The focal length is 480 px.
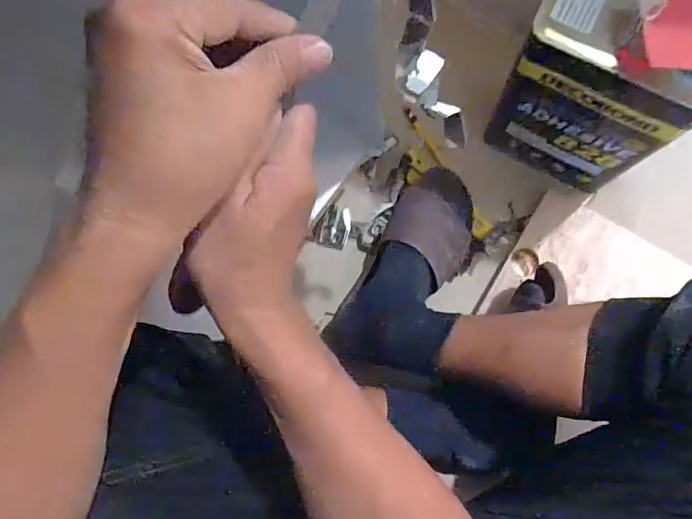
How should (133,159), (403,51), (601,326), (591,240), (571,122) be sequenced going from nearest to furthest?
1. (133,159)
2. (403,51)
3. (601,326)
4. (571,122)
5. (591,240)

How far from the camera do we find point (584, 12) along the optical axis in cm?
37.6

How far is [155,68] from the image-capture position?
0.669 feet

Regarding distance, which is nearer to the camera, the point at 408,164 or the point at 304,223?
the point at 304,223

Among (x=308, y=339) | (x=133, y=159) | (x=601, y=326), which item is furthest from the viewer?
(x=601, y=326)

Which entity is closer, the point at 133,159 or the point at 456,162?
the point at 133,159

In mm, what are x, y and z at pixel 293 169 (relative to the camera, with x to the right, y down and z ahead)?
(-27, -48, 269)

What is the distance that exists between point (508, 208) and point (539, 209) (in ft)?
0.122

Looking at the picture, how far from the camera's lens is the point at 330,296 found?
0.608 metres

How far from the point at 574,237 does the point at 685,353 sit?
27.0 centimetres

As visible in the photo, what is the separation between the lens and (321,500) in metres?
0.281

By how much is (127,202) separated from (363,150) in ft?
1.444

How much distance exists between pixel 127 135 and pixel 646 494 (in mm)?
409

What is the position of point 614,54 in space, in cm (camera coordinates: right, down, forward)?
(21.5, -16.3, 37.6)

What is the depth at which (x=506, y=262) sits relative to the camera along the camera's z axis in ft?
1.900

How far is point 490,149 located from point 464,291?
0.186 meters

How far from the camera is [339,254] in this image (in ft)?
2.006

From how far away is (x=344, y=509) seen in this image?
0.902 feet

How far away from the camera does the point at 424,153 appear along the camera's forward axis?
61.0 cm

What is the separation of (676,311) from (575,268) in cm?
22.9

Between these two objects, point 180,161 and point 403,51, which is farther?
point 403,51

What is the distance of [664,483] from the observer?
32.6 centimetres

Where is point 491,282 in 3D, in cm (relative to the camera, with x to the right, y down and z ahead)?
(18.0, 2.9, 58.0)
